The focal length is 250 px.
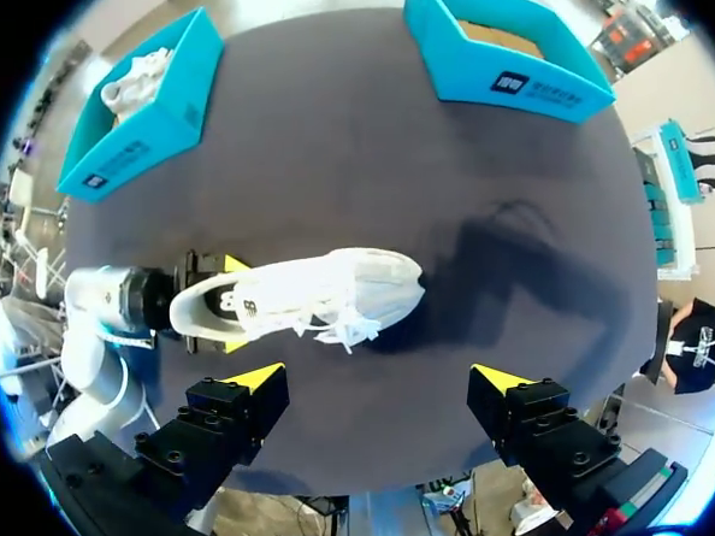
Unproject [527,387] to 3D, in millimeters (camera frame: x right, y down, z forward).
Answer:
(61, 44, 69)

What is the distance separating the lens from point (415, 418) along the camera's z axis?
320 millimetres

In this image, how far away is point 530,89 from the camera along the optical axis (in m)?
0.266

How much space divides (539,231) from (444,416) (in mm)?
330

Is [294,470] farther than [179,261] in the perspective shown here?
Yes

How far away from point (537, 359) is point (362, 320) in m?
0.316

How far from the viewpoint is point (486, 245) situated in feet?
1.078

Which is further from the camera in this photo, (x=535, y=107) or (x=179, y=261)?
(x=535, y=107)

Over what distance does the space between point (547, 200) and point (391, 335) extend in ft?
1.126

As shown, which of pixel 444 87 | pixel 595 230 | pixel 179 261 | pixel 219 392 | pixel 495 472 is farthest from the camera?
pixel 495 472

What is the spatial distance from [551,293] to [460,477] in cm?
95.9

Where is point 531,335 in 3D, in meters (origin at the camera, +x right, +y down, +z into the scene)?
(0.275, 0.106, 0.323)

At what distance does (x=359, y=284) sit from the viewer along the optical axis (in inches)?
9.97

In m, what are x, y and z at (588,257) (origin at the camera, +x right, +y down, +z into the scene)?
(0.427, -0.025, 0.326)

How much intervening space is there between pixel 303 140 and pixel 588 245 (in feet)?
1.738

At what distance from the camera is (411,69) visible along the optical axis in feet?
1.109

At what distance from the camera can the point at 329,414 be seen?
0.320 m

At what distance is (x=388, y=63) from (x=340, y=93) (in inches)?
4.52

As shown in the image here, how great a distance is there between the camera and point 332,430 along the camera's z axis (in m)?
0.319

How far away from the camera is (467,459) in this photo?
1.032 ft

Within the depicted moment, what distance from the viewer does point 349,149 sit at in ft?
1.096

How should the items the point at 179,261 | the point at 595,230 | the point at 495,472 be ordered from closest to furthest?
the point at 179,261 < the point at 595,230 < the point at 495,472
